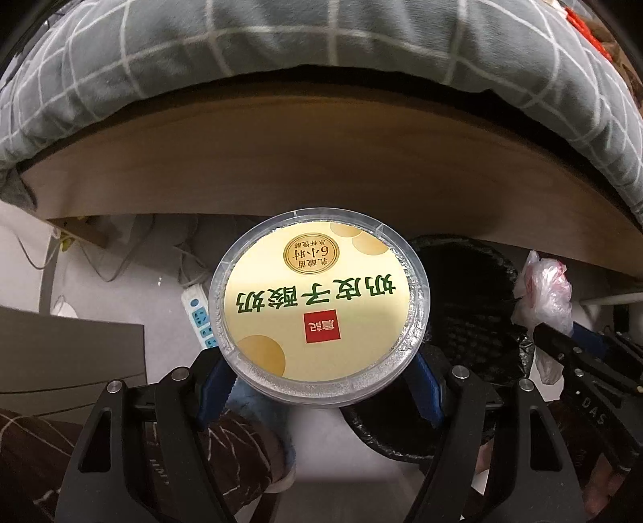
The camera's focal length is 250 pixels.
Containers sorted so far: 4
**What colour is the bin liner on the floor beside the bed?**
Black

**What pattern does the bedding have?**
It has a grid of thin white lines on a grey background.

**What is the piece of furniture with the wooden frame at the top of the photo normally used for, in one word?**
Sleeping

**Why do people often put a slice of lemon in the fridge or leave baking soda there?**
They do it to help reduce unpleasant smells.

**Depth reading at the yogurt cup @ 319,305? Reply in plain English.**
The camera is separated from the yogurt cup @ 319,305 by 0.087 metres.

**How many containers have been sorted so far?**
4 containers

